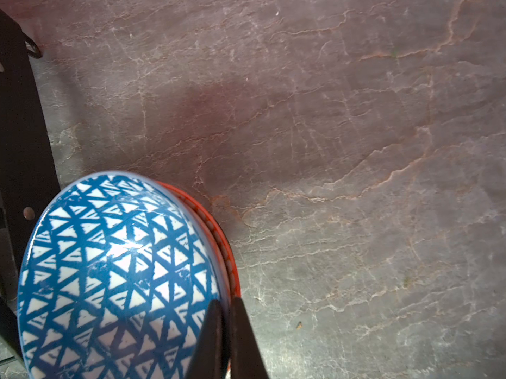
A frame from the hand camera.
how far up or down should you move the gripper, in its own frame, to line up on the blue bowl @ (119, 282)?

Down by 30 mm

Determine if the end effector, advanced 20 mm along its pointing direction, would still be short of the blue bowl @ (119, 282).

Yes

